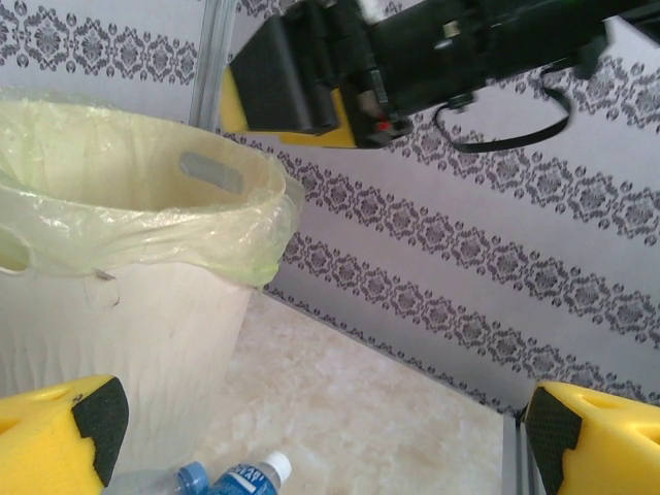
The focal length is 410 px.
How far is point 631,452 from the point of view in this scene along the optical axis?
0.212 feet

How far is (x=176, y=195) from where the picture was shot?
1.552ft

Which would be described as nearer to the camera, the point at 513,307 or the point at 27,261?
the point at 27,261

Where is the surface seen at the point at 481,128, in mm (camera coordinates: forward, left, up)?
(589, -230, 179)

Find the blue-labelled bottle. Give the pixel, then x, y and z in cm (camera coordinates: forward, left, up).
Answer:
[242, 480], at (35.1, 7.0, -20.0)

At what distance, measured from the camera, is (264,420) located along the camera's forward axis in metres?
0.494

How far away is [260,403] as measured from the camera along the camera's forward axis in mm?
514

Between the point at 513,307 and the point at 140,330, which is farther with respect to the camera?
the point at 513,307

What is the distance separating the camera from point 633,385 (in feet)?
1.970

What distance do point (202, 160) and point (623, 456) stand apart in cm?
45.3

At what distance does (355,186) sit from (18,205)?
53.6 centimetres

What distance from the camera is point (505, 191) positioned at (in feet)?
1.965

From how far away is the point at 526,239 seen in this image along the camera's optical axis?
1.988 ft

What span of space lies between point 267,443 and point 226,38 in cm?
65.1

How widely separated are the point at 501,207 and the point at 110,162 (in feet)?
1.736

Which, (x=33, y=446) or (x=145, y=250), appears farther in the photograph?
(x=145, y=250)

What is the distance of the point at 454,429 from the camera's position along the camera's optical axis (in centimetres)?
56.6

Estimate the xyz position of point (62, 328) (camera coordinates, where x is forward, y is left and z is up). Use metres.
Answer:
(0.258, 0.167, -0.050)
